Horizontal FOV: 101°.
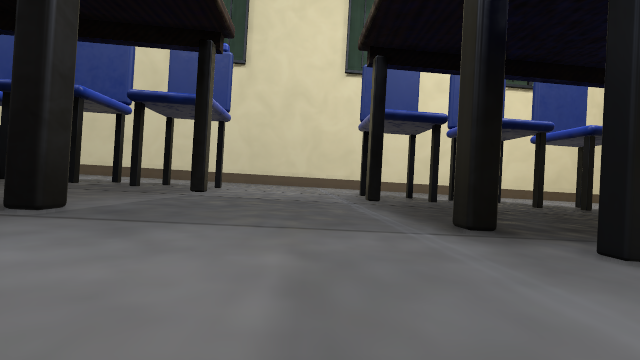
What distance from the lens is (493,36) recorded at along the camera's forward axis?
1.626 feet

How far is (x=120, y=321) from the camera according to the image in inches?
5.20

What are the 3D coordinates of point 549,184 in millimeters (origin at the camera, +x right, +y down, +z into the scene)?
(3328, 65, 3865)

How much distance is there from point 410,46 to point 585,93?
1.593 meters

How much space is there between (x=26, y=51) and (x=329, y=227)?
577 mm

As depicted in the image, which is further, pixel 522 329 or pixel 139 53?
pixel 139 53

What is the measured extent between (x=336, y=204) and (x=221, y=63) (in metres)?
1.340

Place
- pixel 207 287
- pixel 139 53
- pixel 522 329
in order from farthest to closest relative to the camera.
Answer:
1. pixel 139 53
2. pixel 207 287
3. pixel 522 329

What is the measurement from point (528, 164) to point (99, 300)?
15.912 feet

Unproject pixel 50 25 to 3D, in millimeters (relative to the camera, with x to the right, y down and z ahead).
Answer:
(-449, -258, 444)

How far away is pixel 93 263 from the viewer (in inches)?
8.31

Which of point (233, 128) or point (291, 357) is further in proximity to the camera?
point (233, 128)

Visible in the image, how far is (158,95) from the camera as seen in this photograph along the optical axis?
1329 mm

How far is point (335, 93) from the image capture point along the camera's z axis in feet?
11.974

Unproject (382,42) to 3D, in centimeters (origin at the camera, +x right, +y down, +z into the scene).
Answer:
(29.1, -63.9, 123.9)

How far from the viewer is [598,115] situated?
154.48 inches

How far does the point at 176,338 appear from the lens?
0.397 feet

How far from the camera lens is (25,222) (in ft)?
1.142

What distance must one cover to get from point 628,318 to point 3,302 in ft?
1.202

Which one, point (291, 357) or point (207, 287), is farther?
point (207, 287)

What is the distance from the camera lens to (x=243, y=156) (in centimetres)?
355.9

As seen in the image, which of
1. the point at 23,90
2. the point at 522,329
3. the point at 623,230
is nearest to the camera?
the point at 522,329

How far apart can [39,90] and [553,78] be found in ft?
6.260
